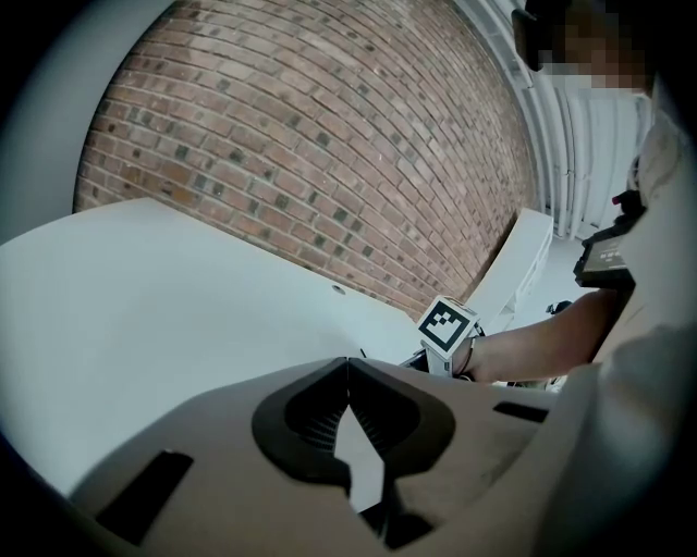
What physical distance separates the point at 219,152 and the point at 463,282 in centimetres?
147.3

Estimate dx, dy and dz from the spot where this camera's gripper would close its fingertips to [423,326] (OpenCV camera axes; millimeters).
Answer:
(99, 14, 105)

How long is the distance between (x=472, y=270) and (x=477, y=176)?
647 millimetres

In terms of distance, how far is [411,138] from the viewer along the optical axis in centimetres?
49.3

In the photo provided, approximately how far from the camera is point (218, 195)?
395 millimetres

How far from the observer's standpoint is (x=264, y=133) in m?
0.358

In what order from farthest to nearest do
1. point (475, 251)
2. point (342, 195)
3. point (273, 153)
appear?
point (475, 251)
point (342, 195)
point (273, 153)

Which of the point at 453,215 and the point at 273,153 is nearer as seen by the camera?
the point at 273,153

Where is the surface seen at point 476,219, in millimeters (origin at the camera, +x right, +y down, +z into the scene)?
(779, -360, 812)

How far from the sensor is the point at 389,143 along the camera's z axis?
1.586ft

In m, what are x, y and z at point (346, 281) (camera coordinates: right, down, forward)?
(0.001, 0.010, 0.707)

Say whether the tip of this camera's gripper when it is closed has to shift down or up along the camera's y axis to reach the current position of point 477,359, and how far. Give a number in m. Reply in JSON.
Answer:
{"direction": "down", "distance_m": 0.052}

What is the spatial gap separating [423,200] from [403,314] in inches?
22.37

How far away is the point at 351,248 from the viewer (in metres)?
0.640

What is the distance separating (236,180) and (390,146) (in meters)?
0.526

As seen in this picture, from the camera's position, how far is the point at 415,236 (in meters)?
0.717

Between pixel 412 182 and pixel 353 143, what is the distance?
282mm

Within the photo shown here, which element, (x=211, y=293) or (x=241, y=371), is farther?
(x=211, y=293)

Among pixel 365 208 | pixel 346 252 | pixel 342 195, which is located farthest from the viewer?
pixel 346 252

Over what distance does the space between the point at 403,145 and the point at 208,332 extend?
30.28 inches

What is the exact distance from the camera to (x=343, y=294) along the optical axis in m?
0.599

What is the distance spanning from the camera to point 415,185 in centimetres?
59.6

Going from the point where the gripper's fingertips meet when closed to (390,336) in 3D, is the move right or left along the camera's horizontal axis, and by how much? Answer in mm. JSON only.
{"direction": "right", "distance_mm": 135}

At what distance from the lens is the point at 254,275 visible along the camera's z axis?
367mm

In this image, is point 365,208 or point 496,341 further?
point 365,208

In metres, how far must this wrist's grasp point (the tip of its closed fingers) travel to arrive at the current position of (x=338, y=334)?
0.270

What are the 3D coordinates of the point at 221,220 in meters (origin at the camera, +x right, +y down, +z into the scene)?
(-0.394, -0.185, 0.433)
